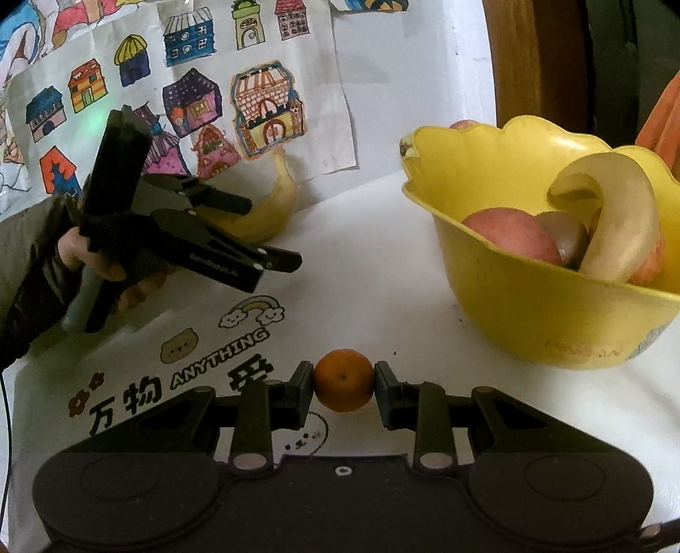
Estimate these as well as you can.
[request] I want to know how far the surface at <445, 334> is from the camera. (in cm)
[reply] About 19.8 cm
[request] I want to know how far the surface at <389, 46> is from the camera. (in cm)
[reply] About 32.1 cm
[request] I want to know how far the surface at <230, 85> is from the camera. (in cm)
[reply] About 26.4 cm
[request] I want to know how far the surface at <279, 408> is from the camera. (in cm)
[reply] About 9.6 cm
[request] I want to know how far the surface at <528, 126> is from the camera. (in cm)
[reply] About 20.4 cm
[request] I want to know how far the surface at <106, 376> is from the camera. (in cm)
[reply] About 22.3 cm
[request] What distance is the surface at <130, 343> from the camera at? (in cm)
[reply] About 25.1 cm
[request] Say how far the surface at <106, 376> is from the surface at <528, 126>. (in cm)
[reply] About 42.6 cm
